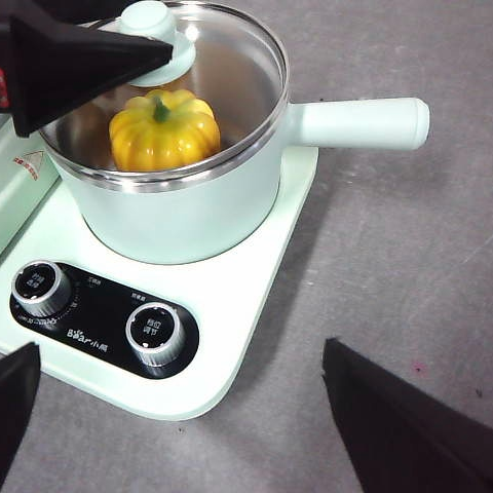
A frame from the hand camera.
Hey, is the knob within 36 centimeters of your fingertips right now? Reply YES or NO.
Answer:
YES
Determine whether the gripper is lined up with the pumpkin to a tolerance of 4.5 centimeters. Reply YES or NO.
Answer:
YES
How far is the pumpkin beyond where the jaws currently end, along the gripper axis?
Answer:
21.9 centimeters
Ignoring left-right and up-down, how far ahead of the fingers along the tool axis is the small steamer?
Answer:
15.5 centimeters
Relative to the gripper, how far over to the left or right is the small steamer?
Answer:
right 0.7 centimeters
